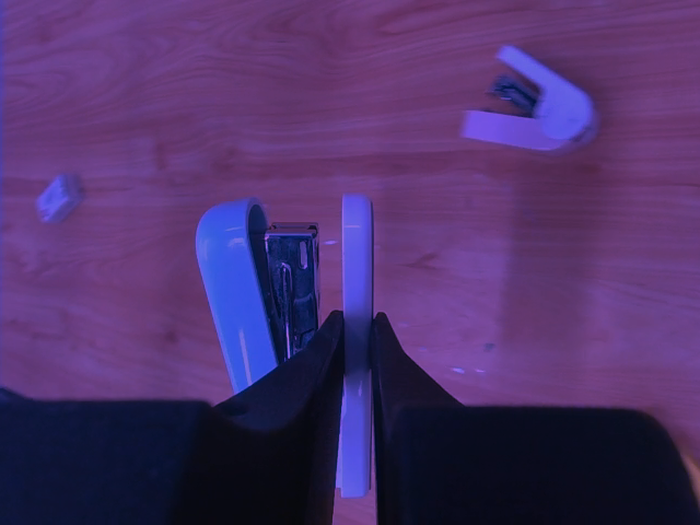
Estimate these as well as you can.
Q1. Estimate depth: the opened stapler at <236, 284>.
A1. 5.7 inches

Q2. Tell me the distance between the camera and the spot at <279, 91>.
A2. 14.3 inches

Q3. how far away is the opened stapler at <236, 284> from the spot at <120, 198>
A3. 15.5 inches

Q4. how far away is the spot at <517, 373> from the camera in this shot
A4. 10.6 inches

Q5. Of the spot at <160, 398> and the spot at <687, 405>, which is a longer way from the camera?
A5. the spot at <160, 398>

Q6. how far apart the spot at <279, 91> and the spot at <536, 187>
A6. 8.3 inches

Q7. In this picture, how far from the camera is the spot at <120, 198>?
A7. 18.9 inches

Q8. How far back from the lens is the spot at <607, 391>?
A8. 9.6 inches

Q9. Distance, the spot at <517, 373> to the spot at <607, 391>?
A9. 1.9 inches

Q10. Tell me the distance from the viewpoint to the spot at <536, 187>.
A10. 10.3 inches

